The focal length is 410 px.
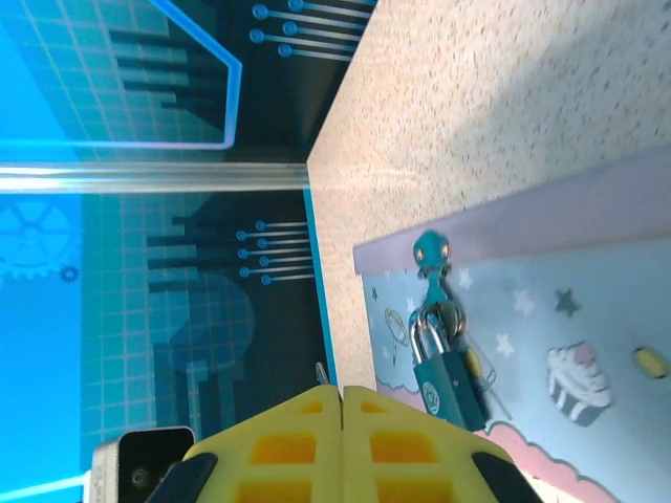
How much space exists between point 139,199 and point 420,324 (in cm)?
75.0

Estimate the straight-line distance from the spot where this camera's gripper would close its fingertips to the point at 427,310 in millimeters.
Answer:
57

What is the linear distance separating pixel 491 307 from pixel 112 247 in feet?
2.48

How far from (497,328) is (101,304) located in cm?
73.6

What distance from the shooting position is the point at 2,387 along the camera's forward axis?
0.62 meters

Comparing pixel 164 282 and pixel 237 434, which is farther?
pixel 164 282

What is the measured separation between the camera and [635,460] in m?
0.08

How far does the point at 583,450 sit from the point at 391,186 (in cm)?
38.5

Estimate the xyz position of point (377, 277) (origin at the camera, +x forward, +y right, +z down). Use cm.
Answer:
(19.0, 1.9, 1.0)

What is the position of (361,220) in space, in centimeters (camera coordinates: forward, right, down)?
(54.9, 3.2, -4.7)

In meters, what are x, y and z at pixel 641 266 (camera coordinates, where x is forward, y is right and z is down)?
(0.075, 0.057, 0.002)

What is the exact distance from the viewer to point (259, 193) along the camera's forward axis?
83.7cm

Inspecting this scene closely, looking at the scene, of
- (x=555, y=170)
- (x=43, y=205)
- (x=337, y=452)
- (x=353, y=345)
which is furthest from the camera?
(x=43, y=205)

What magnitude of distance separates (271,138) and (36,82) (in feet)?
1.13

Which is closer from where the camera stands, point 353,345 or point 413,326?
point 413,326

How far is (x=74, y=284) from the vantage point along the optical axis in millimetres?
693

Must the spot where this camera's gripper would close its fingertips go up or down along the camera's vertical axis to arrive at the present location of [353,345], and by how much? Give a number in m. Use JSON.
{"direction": "down", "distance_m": 0.097}

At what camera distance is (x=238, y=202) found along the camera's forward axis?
2.684ft

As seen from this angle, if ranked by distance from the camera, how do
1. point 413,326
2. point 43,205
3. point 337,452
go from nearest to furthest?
point 337,452, point 413,326, point 43,205

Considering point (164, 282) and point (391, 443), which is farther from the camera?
point (164, 282)

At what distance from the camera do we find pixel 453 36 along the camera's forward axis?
333 millimetres

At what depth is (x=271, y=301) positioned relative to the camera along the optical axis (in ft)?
2.57

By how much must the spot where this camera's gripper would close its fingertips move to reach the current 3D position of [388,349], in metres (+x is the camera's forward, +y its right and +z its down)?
(0.095, 0.022, 0.008)

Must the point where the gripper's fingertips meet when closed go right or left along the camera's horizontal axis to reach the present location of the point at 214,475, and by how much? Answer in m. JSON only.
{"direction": "left", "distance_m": 0.019}

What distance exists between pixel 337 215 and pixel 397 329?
1.556ft

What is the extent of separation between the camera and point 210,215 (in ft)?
2.61

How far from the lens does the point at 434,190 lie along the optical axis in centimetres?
37.3
